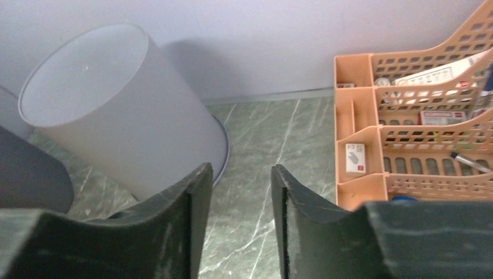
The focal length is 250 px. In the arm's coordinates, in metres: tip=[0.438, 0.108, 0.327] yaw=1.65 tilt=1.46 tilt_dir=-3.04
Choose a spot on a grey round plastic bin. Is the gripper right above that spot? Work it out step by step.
Grey round plastic bin: pixel (108, 100)
Where the gripper would land: (293, 255)
Gap right in the image ≈ -0.187 m
Gap up in the image ≈ 0.141 m
Image right, in the arm's axes = (cos(yaw), sin(yaw)) = (cos(1.65), sin(1.65)) = (-0.079, 0.997)
Image up, in the arm's axes = (-sin(yaw), cos(yaw)) = (-0.997, -0.079)
Move = gap right × image right + gap up × image up = -0.187 × (-0.079, 0.997) + 0.141 × (-0.997, -0.079) = (-0.126, -0.198) m
Goal = tip + move = (0.438, 0.108) + (-0.126, -0.198) = (0.312, -0.090) m
Distance to move = √((-0.126)² + (-0.198)²) = 0.235 m
Lined up (within 0.02 m)? 0.235 ≥ 0.02, so no
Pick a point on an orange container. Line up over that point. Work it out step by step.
Orange container: pixel (396, 174)
Where the gripper would land: (293, 255)
Gap right in the image ≈ 0.158 m
Gap up in the image ≈ 0.083 m
Image right, in the arm's axes = (cos(yaw), sin(yaw)) = (cos(1.65), sin(1.65)) = (-0.079, 0.997)
Image up, in the arm's axes = (-sin(yaw), cos(yaw)) = (-0.997, -0.079)
Move = gap right × image right + gap up × image up = 0.158 × (-0.079, 0.997) + 0.083 × (-0.997, -0.079) = (-0.095, 0.151) m
Goal = tip + move = (0.438, 0.108) + (-0.095, 0.151) = (0.343, 0.259) m
Distance to move = √((-0.095)² + 0.151²) = 0.178 m
Lined up before moving (within 0.02 m)? 0.178 ≥ 0.02, so no
